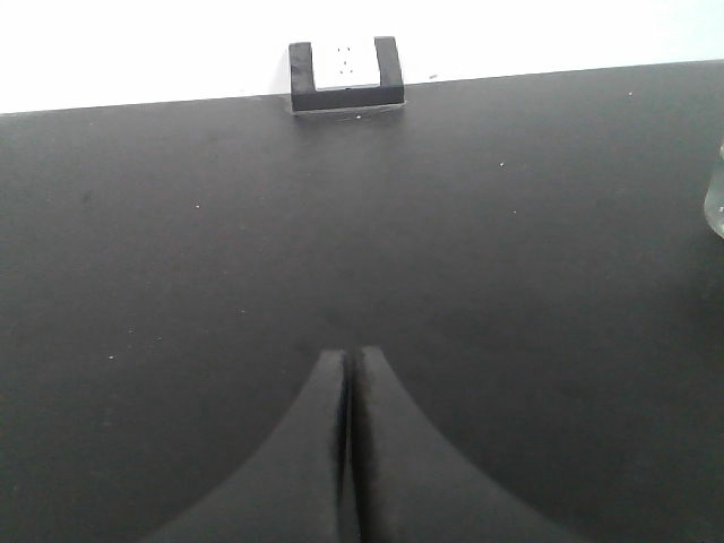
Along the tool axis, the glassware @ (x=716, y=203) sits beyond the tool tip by 11.0 in.
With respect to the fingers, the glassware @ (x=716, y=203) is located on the right.
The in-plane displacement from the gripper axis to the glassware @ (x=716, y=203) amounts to 10.5 in to the right and 1.9 in down.
